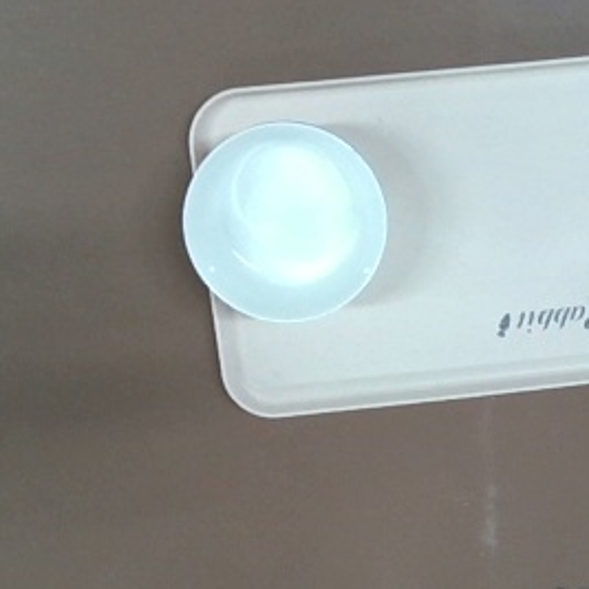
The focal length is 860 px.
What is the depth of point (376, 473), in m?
0.608
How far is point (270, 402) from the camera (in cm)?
58.8
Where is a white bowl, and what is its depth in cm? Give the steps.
Location: (287, 210)
Edges: (184, 221), (384, 221)
Apparent size = 384 - 184 = 200 px
True size ≈ 11.8 cm
Distance = focal length · true size / apparent size = 860 · 11.8 / 200 = 50.7 cm
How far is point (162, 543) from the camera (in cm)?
61.2
